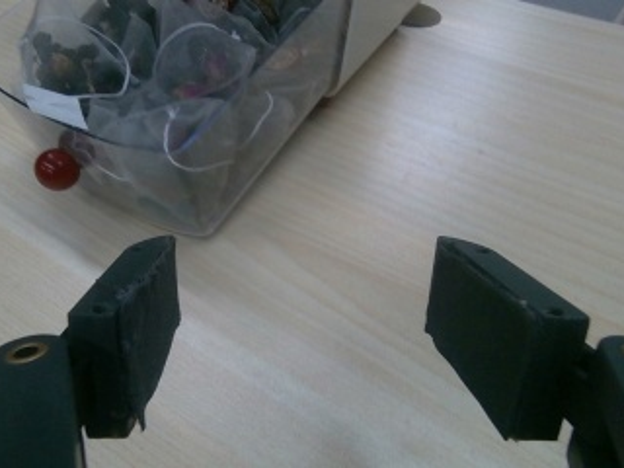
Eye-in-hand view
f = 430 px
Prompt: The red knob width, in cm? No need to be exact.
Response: 2cm

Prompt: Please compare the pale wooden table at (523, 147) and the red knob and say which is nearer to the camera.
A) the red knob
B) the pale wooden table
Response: A) the red knob

